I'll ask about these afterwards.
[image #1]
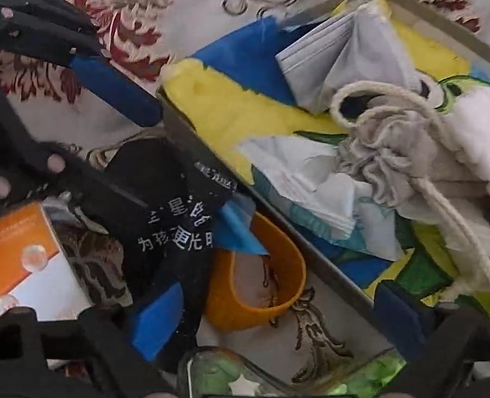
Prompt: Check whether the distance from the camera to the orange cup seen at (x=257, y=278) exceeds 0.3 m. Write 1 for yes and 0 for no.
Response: 0

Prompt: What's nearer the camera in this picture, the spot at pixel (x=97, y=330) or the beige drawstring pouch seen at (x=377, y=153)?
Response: Pretty sure it's the spot at pixel (x=97, y=330).

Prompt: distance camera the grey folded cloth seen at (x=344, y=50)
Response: The depth is 0.268 m.

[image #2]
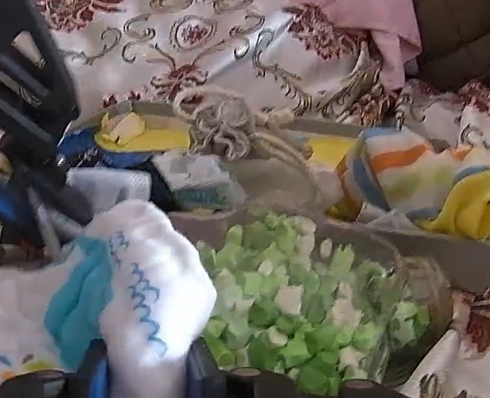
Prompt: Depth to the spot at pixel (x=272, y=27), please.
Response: About 0.665 m from the camera.

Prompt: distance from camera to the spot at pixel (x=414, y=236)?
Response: 0.289 m from the camera.

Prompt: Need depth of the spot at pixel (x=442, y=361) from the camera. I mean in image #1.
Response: Approximately 0.065 m.

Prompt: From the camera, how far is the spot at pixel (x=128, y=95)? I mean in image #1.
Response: Estimated at 0.204 m.

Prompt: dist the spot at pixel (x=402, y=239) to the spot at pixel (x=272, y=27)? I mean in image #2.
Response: About 0.452 m, straight-line.

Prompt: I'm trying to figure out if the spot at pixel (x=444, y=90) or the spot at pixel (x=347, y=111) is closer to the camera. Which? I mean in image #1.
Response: The spot at pixel (x=347, y=111) is closer.

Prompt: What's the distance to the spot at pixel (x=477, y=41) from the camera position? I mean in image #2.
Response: Somewhere near 0.691 m.

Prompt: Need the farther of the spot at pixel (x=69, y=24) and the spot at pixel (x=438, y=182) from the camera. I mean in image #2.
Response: The spot at pixel (x=69, y=24).

